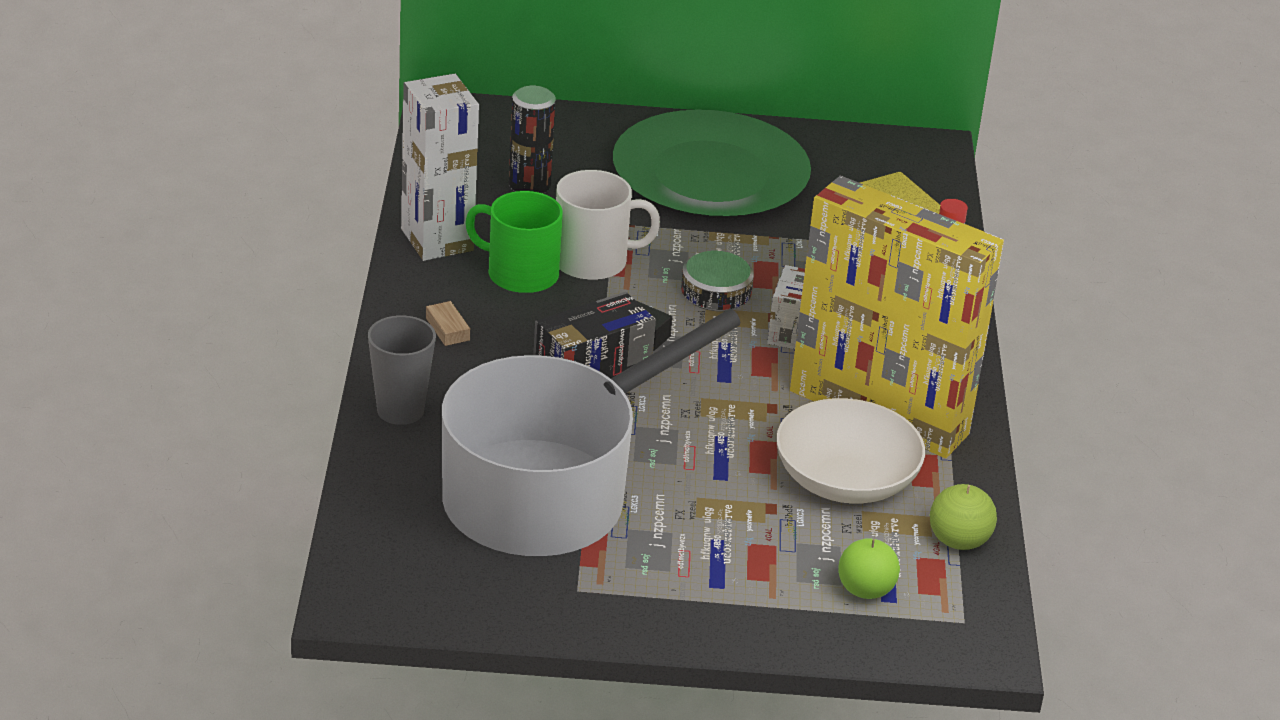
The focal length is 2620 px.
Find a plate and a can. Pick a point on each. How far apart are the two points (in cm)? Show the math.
Plate: pixel (711, 162), depth: about 337.4 cm
Can: pixel (717, 280), depth: about 310.4 cm
Offset in the image plane: about 16.0 cm
Depth offset = 337.4 - 310.4 = 27.0 cm
Distance = sqrt(offset in the image plane^2 + depth offset^2) = sqrt(16.0^2 + 27.0^2) = 31.4 cm
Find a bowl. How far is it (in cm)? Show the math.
Position in the image: (850, 450)
Opposite edges: (778, 451), (924, 451)
Size in pixels = 924 - 778 = 146 px
Real size: about 15.9 cm
Depth = focal length * real size / size in pixels = 2620 * 15.9 / 146 = 285.3 cm
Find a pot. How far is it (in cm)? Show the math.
Position in the image: (546, 434)
Opposite edges: (581, 364), (615, 523)
Size in pixels = sqrt((615 - 581)^2 + (523 - 364)^2) = 163 px
Real size: about 18.1 cm
Depth = focal length * real size / size in pixels = 2620 * 18.1 / 163 = 290.9 cm
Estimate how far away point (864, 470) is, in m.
2.880
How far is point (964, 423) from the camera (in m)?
2.921
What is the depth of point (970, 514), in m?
2.747
